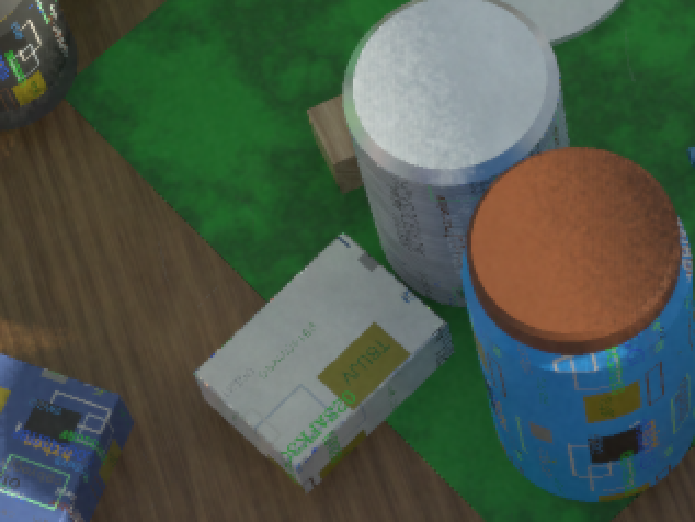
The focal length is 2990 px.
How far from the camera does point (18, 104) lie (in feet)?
3.738

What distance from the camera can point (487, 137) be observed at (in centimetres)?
100.3

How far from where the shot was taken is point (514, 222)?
0.950 meters

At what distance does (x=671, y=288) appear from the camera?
0.941m

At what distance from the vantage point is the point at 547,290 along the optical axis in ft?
3.078

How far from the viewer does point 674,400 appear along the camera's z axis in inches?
39.52

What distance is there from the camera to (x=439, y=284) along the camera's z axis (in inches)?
42.48
